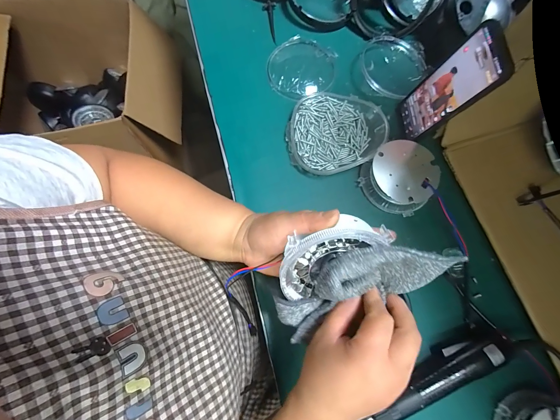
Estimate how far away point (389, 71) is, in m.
0.450
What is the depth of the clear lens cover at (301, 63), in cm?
46.5
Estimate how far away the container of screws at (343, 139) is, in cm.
41.4
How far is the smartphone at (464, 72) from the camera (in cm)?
35.9
